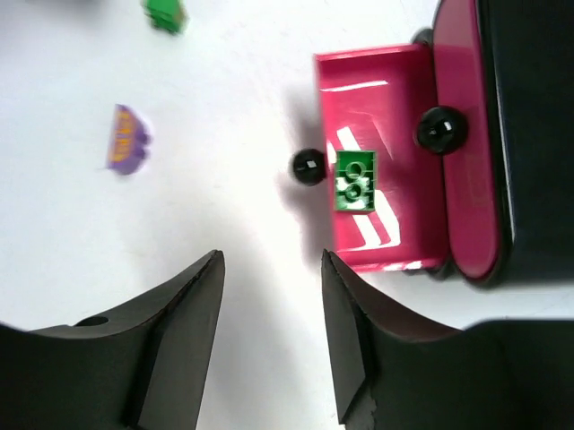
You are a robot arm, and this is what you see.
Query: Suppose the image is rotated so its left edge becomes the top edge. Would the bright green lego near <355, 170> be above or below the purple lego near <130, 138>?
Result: Below
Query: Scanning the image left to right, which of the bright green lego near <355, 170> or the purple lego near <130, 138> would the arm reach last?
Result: The bright green lego
